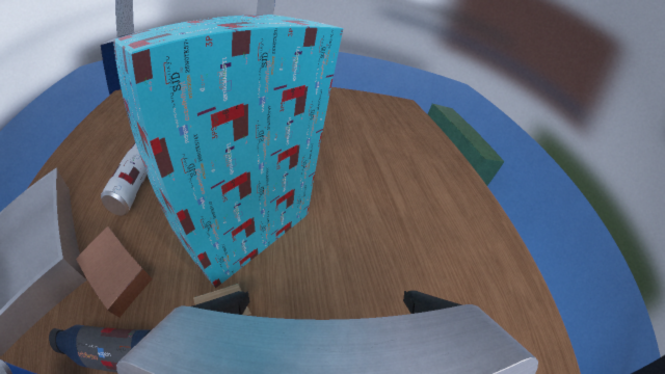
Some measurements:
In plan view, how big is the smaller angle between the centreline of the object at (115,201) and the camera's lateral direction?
About 82 deg
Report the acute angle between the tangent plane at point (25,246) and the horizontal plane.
About 0 deg
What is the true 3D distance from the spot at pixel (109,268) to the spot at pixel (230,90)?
About 26.0 centimetres
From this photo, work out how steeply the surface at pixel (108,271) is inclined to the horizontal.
About 0 deg
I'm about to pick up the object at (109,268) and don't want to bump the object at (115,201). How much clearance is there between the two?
About 3.8 centimetres
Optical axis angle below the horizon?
About 43 deg
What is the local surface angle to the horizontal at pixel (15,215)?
About 90 deg
